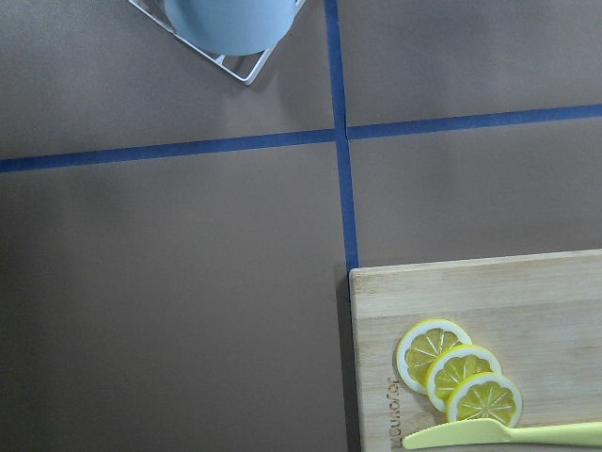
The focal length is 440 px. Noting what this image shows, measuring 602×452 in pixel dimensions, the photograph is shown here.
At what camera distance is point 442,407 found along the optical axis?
1.020ft

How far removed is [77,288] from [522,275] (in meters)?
0.330

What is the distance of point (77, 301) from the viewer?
0.333 m

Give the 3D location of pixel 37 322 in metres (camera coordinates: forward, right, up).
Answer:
(0.334, -0.202, -0.072)

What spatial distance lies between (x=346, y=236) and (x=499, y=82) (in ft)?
0.526

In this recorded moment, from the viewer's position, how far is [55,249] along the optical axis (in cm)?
33.2

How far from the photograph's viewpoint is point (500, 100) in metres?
0.324

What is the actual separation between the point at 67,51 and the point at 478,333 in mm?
368

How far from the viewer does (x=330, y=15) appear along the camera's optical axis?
32.3 centimetres

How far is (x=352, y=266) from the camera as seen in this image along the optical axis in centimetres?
33.0

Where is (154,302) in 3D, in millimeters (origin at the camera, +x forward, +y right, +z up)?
(332, -111, -56)

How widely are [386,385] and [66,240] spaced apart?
0.861 feet

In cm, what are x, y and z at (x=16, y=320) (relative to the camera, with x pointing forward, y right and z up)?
(33.4, -21.8, -7.0)

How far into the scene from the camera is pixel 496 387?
1.014 feet

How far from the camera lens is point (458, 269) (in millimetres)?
315

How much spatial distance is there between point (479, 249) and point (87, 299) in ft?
0.979

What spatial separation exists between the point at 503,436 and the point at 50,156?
39.0cm

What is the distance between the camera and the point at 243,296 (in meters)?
0.332
